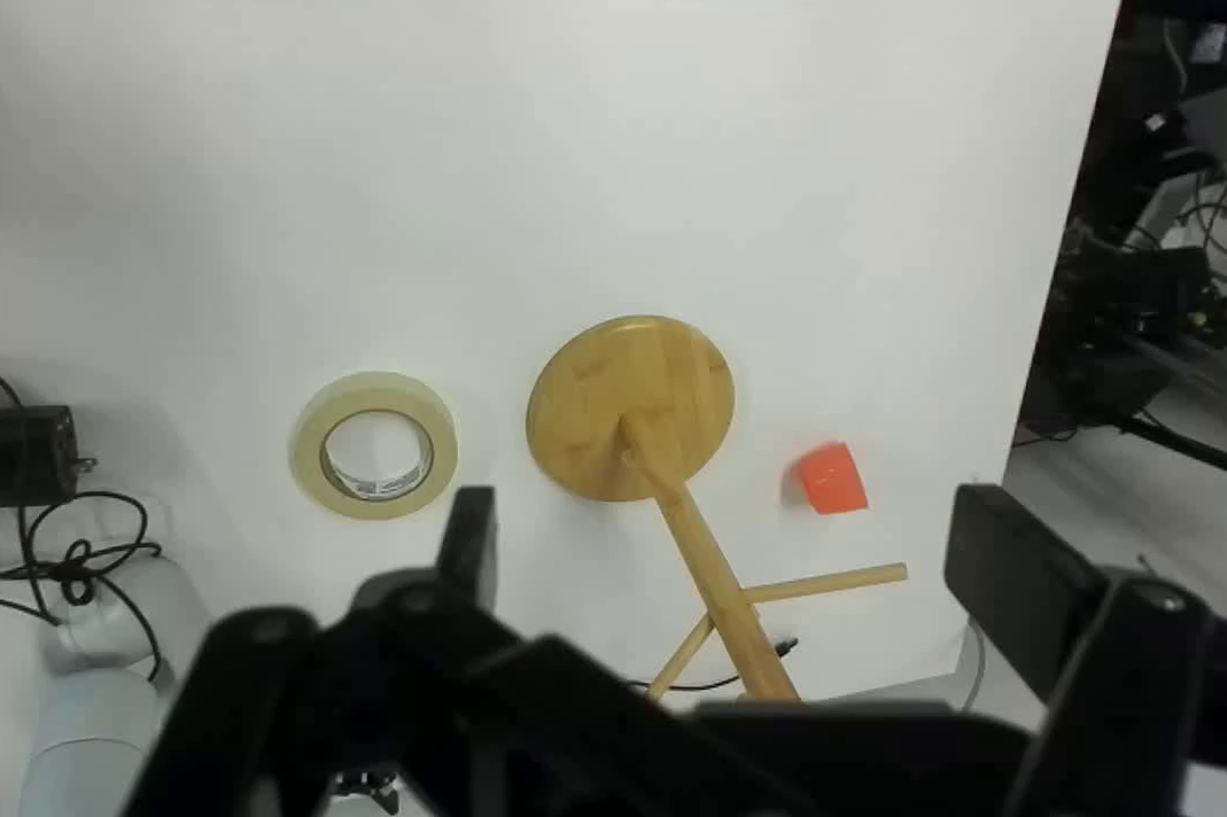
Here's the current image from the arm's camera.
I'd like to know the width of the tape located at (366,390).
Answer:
roughly 12 centimetres
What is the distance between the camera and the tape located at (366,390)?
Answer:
roughly 60 centimetres
